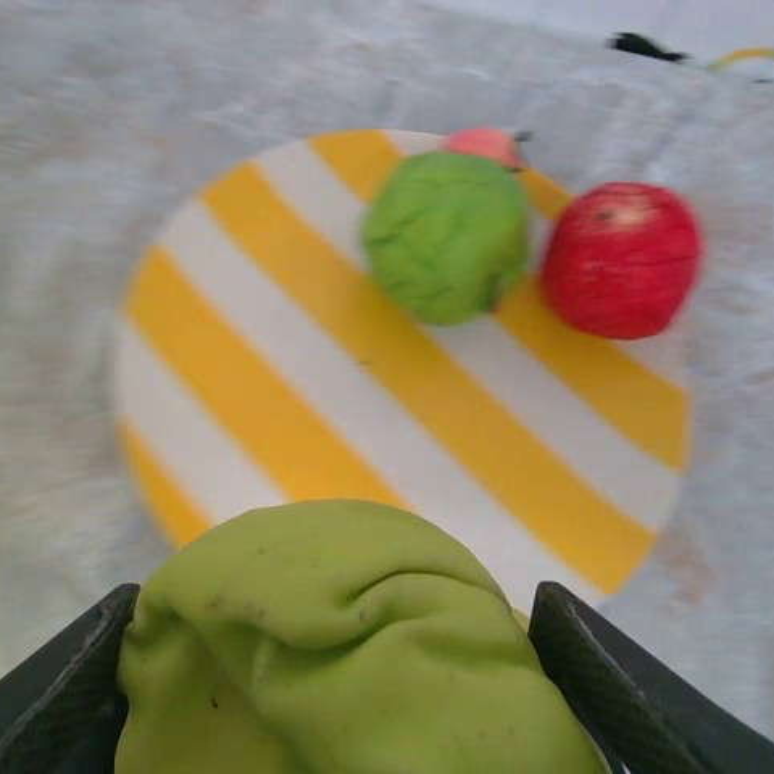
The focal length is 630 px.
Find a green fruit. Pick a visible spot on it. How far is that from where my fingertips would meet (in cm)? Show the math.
Where the fingertips would meet: pixel (340, 618), depth ≈ 9.5 cm
Green fruit: pixel (447, 236), depth ≈ 23.8 cm
Forward = object depth - fingertip depth = 23.8 - 9.5 = 14.3 cm
Right of the fingertips ≈ 4.3 cm
Down from the fingertips ≈ -9.2 cm
Total distance = √(forward² + right² + down²) = √(14.3² + 4.3² + (-9.2)²) = 17.5 cm
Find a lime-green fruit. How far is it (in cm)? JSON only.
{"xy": [329, 621], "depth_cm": 7.4}
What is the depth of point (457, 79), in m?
0.361
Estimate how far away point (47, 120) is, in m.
0.327
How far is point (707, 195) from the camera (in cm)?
34.4
